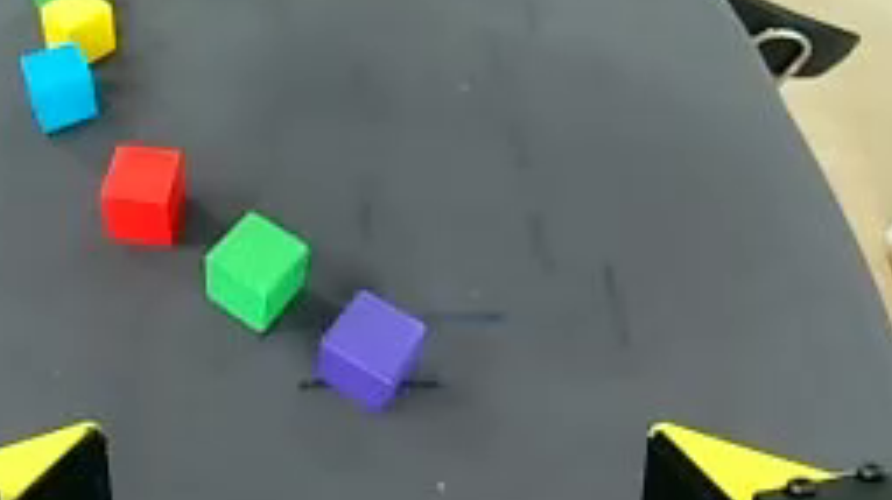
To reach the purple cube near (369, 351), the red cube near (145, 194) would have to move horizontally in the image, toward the right.
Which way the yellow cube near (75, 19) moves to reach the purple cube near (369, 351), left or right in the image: right.
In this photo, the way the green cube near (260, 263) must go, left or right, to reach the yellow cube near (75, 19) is left.
